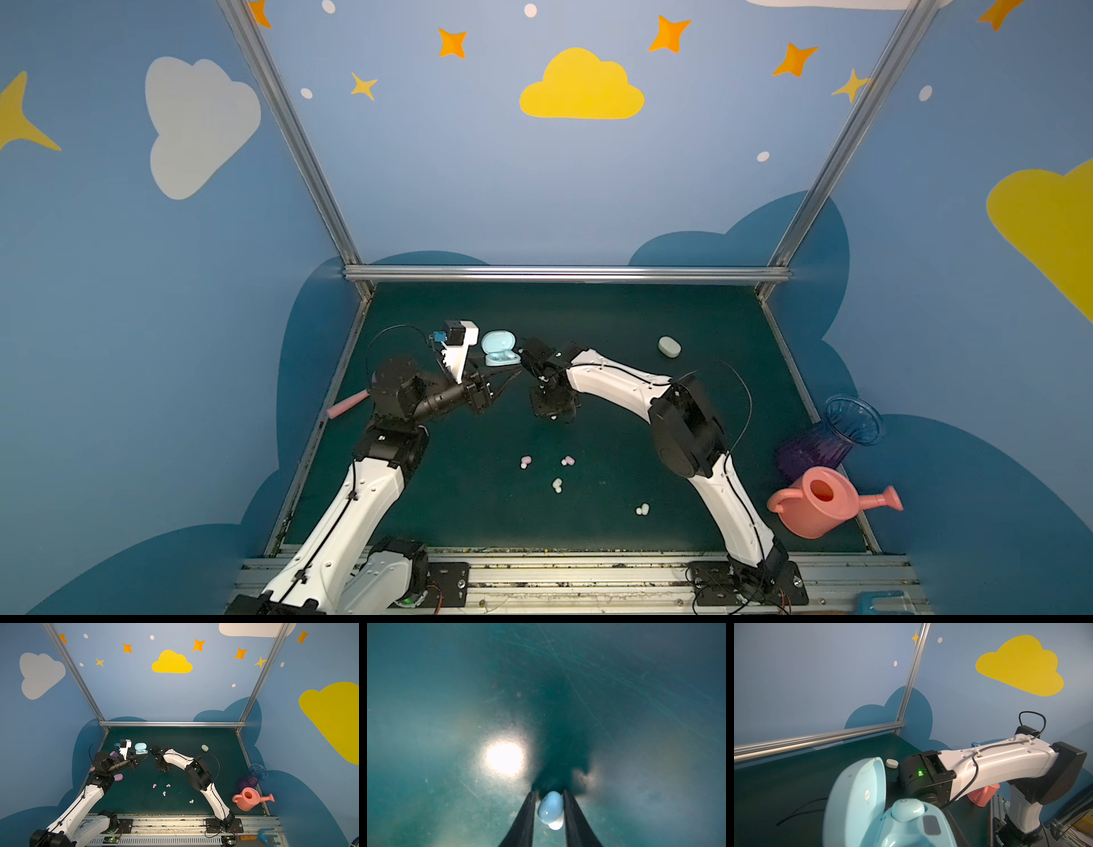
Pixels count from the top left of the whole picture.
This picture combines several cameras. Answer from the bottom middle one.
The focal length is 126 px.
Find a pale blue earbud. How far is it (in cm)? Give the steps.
Position in the image: (550, 807)
Opposite edges: (550, 791), (550, 828)
Span in pixels = 828 − 791 = 37 px
Real span ≈ 2.5 cm
Distance = focal length × real span ÷ span in pixels = 126 × 2.5 ÷ 37 = 8.5 cm
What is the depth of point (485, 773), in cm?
9.7
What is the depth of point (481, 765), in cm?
9.5
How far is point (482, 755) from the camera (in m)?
0.093
